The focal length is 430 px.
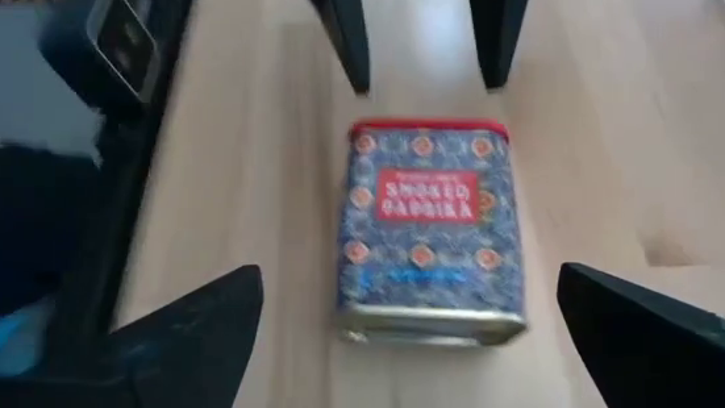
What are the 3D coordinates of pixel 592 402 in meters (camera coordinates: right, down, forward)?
(0.091, 0.078, 0.163)

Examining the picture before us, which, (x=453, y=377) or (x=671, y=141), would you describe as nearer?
(x=453, y=377)

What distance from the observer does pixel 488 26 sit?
180 mm

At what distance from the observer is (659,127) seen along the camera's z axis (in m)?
0.22

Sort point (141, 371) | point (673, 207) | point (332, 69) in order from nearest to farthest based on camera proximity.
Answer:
point (141, 371)
point (673, 207)
point (332, 69)

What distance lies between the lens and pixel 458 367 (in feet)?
0.56

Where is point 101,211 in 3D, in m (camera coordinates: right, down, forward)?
(-0.128, 0.004, 0.212)

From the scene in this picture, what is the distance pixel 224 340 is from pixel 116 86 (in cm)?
20.0

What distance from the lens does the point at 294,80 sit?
9.94 inches

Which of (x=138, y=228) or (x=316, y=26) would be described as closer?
(x=138, y=228)

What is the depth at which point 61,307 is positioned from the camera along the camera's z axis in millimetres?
190

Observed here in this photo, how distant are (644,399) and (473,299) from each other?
5.8cm

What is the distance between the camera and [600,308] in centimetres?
9.0

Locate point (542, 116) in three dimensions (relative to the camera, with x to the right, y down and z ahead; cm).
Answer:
(9.8, -4.7, 23.1)

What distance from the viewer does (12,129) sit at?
0.24 metres

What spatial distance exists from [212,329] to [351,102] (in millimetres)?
185

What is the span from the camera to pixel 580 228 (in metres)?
0.20

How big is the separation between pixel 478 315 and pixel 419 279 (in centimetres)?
2.1

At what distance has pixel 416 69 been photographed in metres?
0.25

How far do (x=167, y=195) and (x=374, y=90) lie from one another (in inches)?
4.92

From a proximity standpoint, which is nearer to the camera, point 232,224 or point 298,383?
point 298,383

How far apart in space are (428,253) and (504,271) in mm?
25

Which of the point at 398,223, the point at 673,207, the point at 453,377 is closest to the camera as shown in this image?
the point at 398,223
